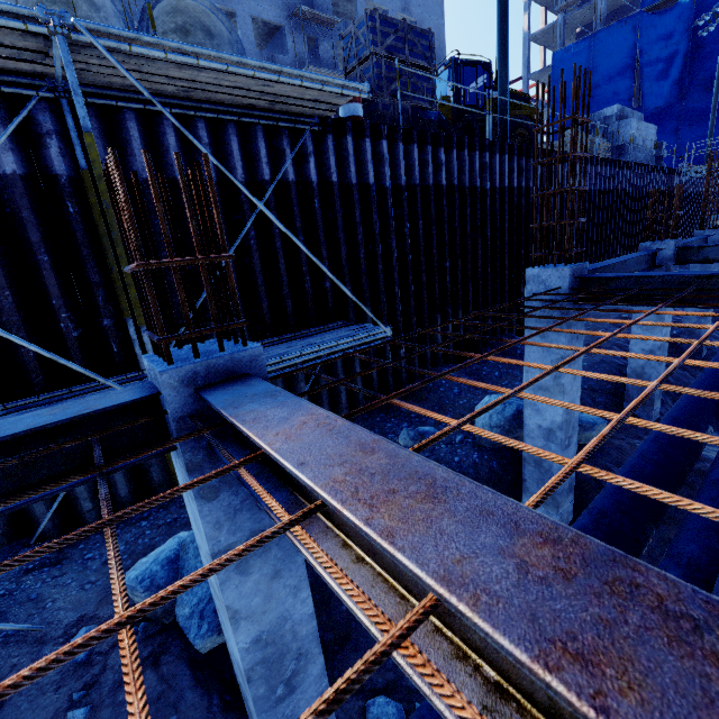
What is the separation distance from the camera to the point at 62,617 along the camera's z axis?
423 centimetres

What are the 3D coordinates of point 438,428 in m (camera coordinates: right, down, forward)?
(1.81, 1.58, 8.21)

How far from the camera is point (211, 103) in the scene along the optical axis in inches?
234

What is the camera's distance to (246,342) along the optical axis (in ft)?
7.55

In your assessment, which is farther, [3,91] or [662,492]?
[3,91]

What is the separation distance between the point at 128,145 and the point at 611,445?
10.6 metres

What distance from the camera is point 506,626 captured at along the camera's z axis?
0.61 metres

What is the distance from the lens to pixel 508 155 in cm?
1116

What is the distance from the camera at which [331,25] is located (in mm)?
31688

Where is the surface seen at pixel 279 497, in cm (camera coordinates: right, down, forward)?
(-36, 61, 160)

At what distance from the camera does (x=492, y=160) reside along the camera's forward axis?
10.6 meters

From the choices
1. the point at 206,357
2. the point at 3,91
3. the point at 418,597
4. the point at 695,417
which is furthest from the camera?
the point at 695,417

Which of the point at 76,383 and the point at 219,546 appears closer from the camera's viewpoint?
the point at 219,546

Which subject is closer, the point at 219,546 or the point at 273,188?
the point at 219,546

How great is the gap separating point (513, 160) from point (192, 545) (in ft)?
42.1

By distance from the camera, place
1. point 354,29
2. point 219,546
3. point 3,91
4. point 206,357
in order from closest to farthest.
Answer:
1. point 206,357
2. point 219,546
3. point 3,91
4. point 354,29

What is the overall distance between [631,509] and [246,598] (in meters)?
4.49

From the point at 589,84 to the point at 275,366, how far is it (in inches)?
219

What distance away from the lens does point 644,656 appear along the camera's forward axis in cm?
54

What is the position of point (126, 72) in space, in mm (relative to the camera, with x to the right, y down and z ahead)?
(-2468, -3039, 3807)

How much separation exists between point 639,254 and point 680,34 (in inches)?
1693

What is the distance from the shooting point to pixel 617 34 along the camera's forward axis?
3519 centimetres

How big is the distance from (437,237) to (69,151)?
7.81 m
